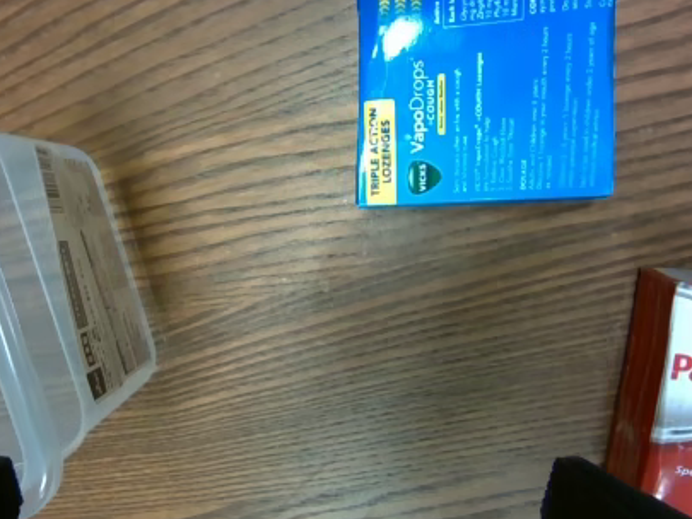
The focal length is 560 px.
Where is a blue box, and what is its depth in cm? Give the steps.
Pixel: (486, 52)
Edges: (361, 93), (612, 93)
Size in the image = 612 − 361 = 251 px
Physical size ≈ 7.6 cm
Distance from the camera = focal length × physical size ÷ size in the image = 560 × 7.6 ÷ 251 = 17.0 cm
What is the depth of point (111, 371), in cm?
19.9
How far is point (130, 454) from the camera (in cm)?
26.9
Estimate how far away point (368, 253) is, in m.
0.224
